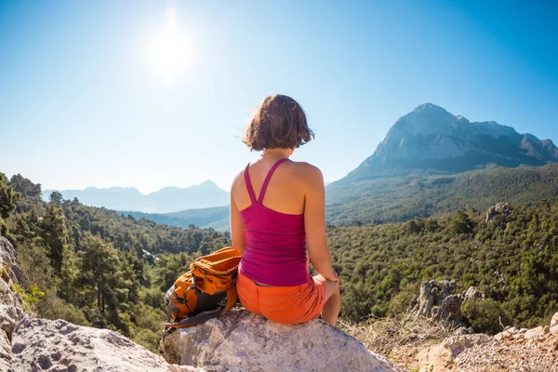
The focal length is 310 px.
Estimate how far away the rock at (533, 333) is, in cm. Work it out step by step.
Edge pixels: (523, 335), (543, 329)
Physical span: about 27.0 cm
Apparent span = sqrt((543 - 523)^2 + (335 - 329)^2) = 21 px
Depth = focal length * physical span / apparent span = 310 * 27.0 / 21 = 398.6 cm
